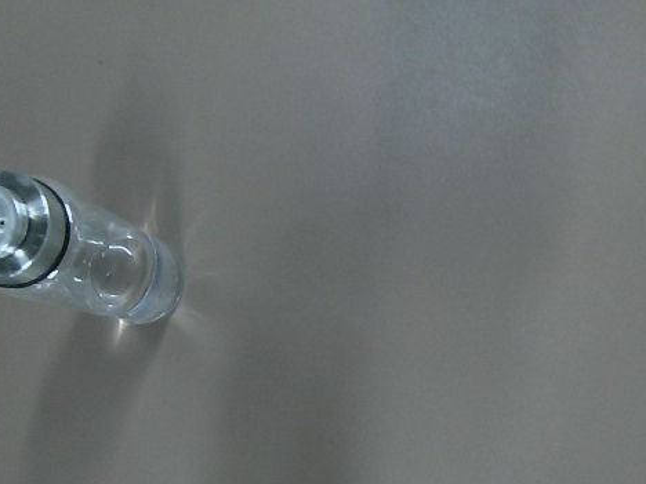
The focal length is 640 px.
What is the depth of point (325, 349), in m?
0.432
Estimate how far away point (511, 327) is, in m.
0.423
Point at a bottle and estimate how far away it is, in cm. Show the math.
Position in the image: (22, 233)
Endpoints: (24, 296), (52, 181)
Apparent size = sqrt((52 - 24)**2 + (296 - 181)**2) = 118 px
True size ~ 5.6 cm
Depth = focal length * true size / apparent size = 640 * 5.6 / 118 = 30.4 cm
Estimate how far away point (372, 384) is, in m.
0.428
